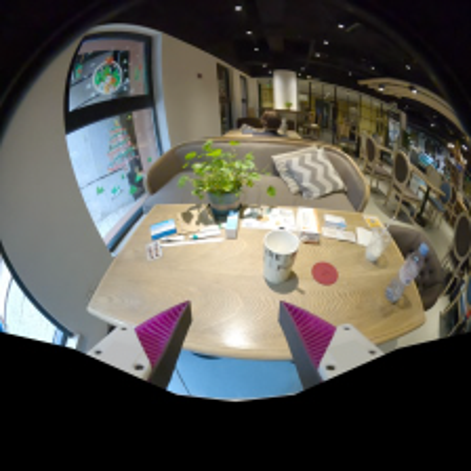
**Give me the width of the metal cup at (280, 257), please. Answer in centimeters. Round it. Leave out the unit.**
8

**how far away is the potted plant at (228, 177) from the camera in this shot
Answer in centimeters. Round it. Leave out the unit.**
63

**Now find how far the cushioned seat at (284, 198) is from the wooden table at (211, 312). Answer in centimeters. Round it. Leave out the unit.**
106

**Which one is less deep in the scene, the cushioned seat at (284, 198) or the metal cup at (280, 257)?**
metal cup

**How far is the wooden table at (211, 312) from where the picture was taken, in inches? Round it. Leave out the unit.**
17

